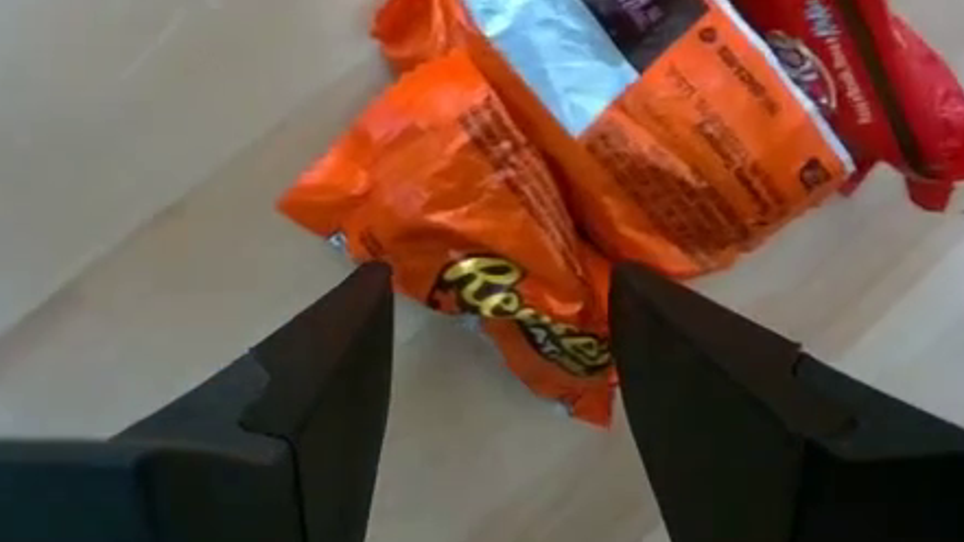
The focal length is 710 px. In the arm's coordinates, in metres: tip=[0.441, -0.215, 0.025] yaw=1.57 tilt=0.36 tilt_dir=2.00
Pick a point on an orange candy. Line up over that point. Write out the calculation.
Orange candy: at (523, 342)
Going straight down, the gripper lands at: (504, 291)
Gap right in the picture ≈ 0.005 m
Gap up in the picture ≈ -0.010 m
Picture right, in the arm's axes = (cos(yaw), sin(yaw)) = (cos(1.57), sin(1.57)) = (0.001, 1.000)
Picture up, in the arm's axes = (-sin(yaw), cos(yaw)) = (-1.000, 0.001)
Move = gap right × picture right + gap up × picture up = 0.005 × (0.001, 1.000) + (-0.010) × (-1.000, 0.001) = (0.010, 0.005) m
New position = tip + move = (0.441, -0.215) + (0.010, 0.005) = (0.451, -0.210) m
Length of the move = √(0.010² + 0.005²) = 0.011 m
Lined up already (within 0.02 m)? 0.011 < 0.02, so yes
